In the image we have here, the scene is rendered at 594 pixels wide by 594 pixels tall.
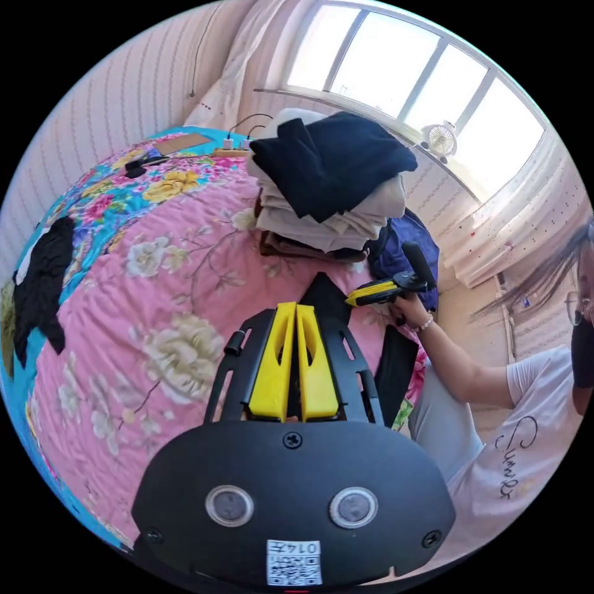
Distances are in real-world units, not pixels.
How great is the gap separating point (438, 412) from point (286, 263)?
596 millimetres

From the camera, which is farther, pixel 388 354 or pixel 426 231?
pixel 426 231

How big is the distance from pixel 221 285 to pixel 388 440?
0.387 meters

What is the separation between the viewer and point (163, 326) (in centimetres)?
29.4

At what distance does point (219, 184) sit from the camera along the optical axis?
1.746 feet

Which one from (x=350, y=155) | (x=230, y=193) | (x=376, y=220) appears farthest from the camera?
(x=230, y=193)

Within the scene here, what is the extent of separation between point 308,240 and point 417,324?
34.5 centimetres

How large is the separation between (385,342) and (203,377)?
0.418 m

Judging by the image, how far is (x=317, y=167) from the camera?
22.4 cm

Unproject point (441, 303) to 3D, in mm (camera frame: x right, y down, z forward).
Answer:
(1568, 54, 1515)

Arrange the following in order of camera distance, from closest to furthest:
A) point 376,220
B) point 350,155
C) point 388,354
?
point 350,155 → point 376,220 → point 388,354

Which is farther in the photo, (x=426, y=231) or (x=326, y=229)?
(x=426, y=231)

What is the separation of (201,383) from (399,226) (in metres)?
0.719

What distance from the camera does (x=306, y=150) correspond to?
21.5cm

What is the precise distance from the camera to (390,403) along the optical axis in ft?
1.102

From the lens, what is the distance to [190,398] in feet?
0.850

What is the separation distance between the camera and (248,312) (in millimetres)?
355

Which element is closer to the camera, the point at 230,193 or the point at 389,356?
the point at 389,356

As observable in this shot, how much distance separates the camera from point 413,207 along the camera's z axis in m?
1.126

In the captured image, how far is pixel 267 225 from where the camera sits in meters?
0.347

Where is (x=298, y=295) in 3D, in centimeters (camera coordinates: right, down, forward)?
(0.3, -0.4, 40.0)

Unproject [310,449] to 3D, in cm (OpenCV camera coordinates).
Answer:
(0.4, 4.7, 4.1)

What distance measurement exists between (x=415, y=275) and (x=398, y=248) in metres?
0.143
